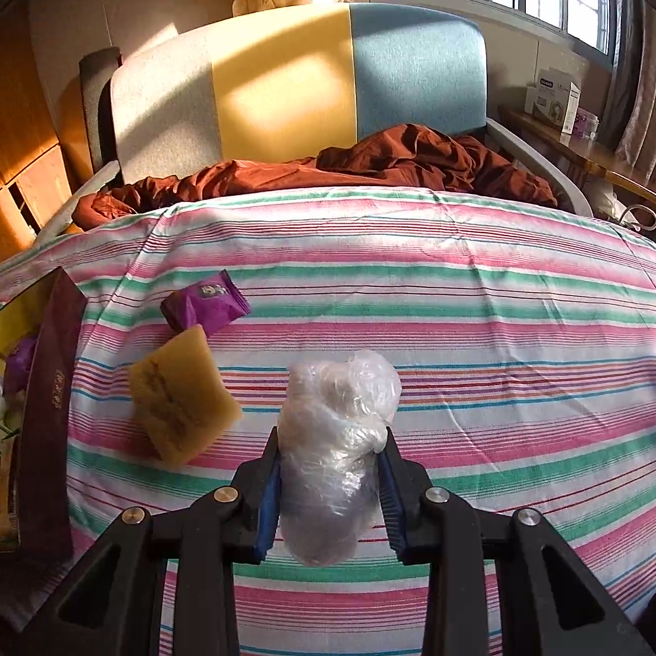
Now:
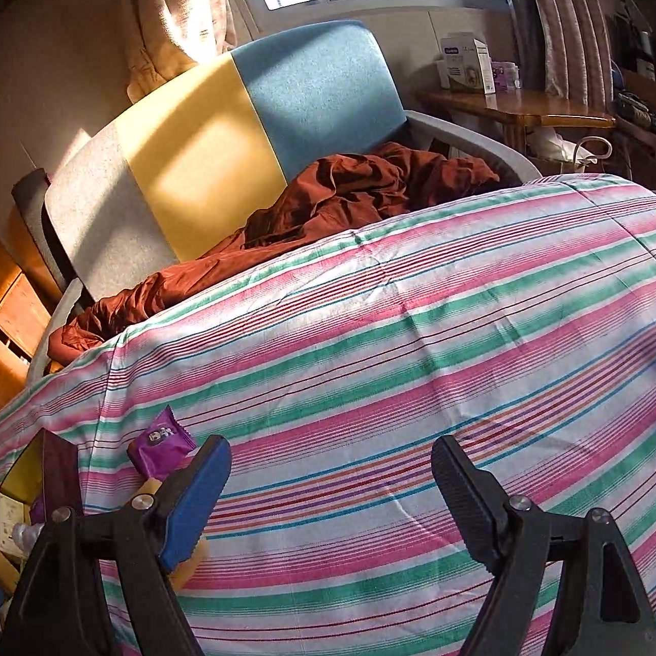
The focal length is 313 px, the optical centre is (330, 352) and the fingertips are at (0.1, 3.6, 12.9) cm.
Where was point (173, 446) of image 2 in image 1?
[225, 304]
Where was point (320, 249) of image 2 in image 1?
[400, 193]
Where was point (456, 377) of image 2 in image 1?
[510, 327]
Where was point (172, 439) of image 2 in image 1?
[226, 297]
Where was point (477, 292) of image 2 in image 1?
[532, 273]
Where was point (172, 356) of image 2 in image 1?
[232, 233]
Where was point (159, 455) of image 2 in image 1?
[206, 310]
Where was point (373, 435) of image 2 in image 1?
[434, 348]
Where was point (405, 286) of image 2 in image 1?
[474, 246]
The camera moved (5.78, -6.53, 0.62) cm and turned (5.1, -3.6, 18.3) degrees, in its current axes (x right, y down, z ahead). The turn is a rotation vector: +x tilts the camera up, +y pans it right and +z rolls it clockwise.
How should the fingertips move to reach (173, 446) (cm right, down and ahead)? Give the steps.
In image 1: (225, 304)
Lens distortion: too large to triangulate
Depth ≈ 21.5 cm
Right of the camera ≈ -12.3 cm
Down from the camera ≈ 7.4 cm
Offset = (right, down, depth) - fingertips = (-12.3, 7.4, 21.5) - (0.1, 3.6, 12.9) = (-12.4, 3.8, 8.6) cm
If I closed now, would that point be between the fingertips? no
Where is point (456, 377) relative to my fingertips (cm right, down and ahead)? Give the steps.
In image 1: (510, 327)
Lens distortion: too large to triangulate
Depth ≈ 21.0 cm
Right of the camera ≈ 9.0 cm
Down from the camera ≈ 1.8 cm
Offset = (right, down, depth) - fingertips = (9.0, 1.8, 21.0) - (0.1, 3.6, 12.9) = (8.9, -1.8, 8.1) cm
If I closed now, would that point be between the fingertips? no
